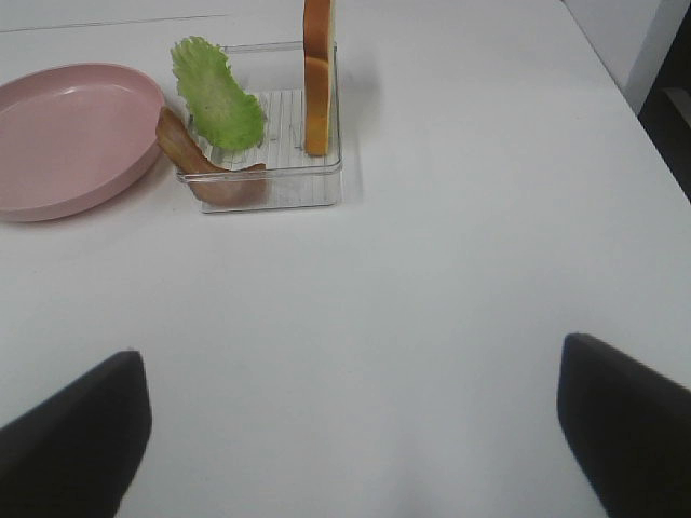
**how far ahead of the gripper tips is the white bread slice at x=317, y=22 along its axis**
32.6 cm.

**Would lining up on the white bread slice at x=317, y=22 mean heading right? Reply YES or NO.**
NO.

